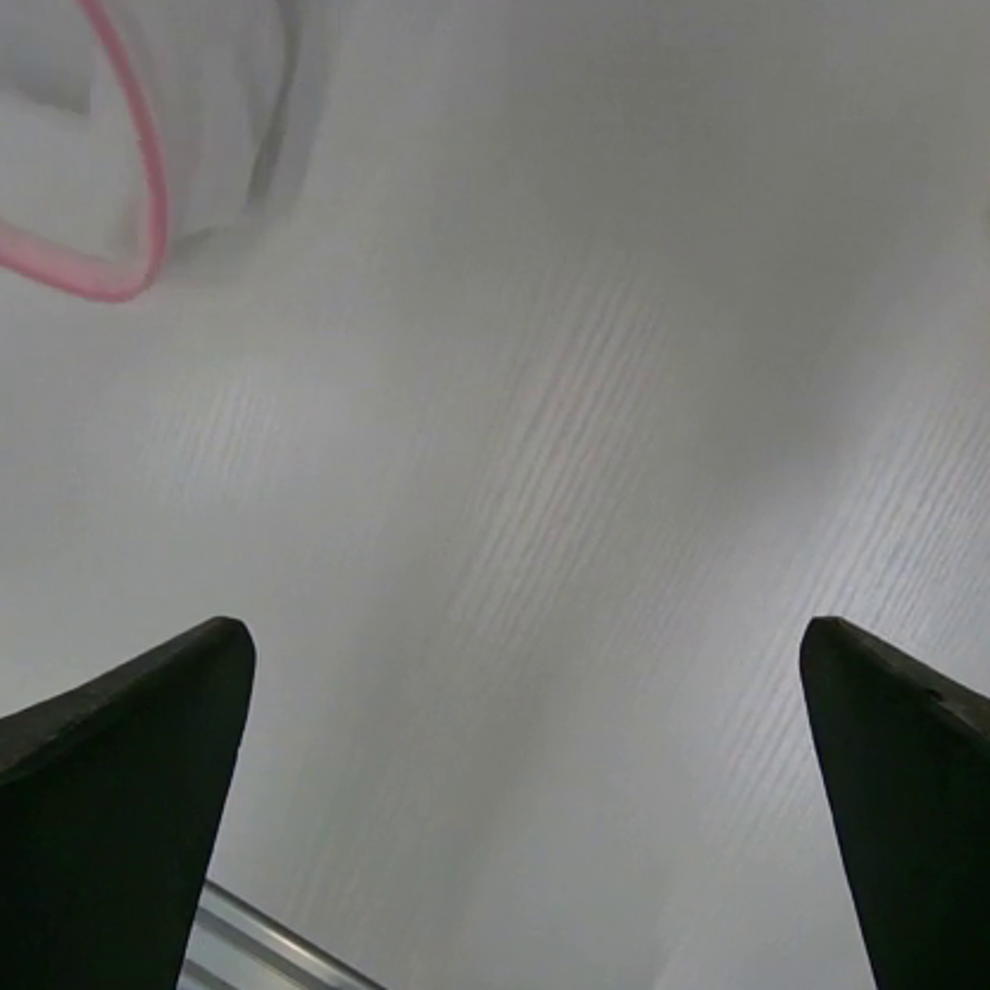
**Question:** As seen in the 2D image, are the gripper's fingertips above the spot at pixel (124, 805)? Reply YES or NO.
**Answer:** YES

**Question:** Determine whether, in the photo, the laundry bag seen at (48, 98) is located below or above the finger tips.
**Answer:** above

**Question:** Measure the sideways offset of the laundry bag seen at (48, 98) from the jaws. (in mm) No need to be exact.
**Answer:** left: 192 mm

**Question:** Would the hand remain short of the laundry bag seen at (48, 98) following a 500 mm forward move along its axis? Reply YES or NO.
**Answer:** NO

